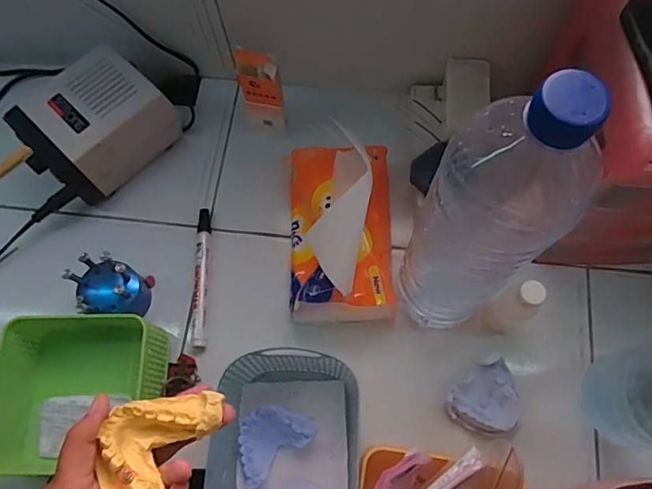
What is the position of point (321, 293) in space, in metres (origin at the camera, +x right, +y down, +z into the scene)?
(-0.004, 0.045, 0.455)

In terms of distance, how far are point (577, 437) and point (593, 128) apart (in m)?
0.362

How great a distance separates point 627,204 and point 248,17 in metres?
0.497

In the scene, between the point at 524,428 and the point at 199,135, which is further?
the point at 199,135

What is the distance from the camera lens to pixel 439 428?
1.498 feet

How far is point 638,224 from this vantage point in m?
0.429

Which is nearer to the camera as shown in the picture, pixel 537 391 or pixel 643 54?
pixel 643 54

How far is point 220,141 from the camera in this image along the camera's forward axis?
58.0 cm

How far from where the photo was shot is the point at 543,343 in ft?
1.657

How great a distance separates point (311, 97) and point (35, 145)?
0.965 ft

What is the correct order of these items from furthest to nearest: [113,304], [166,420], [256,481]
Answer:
[113,304]
[256,481]
[166,420]

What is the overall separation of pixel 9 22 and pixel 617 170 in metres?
0.759

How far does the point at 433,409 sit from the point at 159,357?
0.260 m

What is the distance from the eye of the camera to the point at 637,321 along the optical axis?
49.5 centimetres

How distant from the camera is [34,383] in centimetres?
47.9

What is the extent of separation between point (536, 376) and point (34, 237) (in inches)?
21.25

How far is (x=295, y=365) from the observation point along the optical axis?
1.573 ft

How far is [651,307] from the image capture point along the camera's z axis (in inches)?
19.69

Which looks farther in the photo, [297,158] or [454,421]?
[297,158]

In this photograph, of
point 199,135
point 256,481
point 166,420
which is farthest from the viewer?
point 199,135

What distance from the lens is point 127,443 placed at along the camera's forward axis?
307 millimetres

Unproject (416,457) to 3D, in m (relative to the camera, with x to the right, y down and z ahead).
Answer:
(0.070, 0.165, 0.385)

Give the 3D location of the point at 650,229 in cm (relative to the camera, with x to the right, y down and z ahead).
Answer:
(28.4, -1.3, 43.7)
